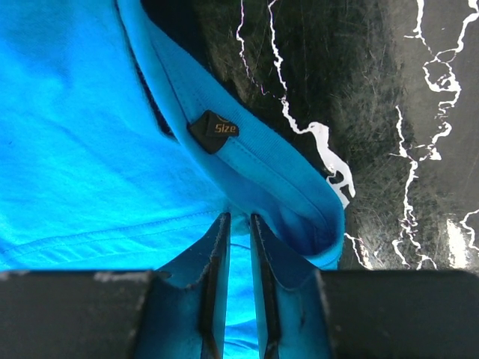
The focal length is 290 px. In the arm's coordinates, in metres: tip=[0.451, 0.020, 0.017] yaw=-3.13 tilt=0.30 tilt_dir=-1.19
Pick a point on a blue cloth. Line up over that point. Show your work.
Blue cloth: at (102, 194)
Where the gripper would land: (239, 217)
Gap right in the image ≈ -0.071 m
Gap up in the image ≈ 0.011 m
Image right, in the arm's axes = (cos(yaw), sin(yaw)) = (cos(-3.13), sin(-3.13)) = (-1.000, -0.012)
Image up, in the arm's axes = (-sin(yaw), cos(yaw)) = (0.012, -1.000)
Move = gap right × image right + gap up × image up = -0.071 × (-1.000, -0.012) + 0.011 × (0.012, -1.000) = (0.071, -0.010) m
Goal = tip + move = (0.451, 0.020) + (0.071, -0.010) = (0.522, 0.010) m
Distance to move = √(0.071² + (-0.010)²) = 0.072 m
Lined up to begin with (within 0.02 m)? 0.072 ≥ 0.02, so no
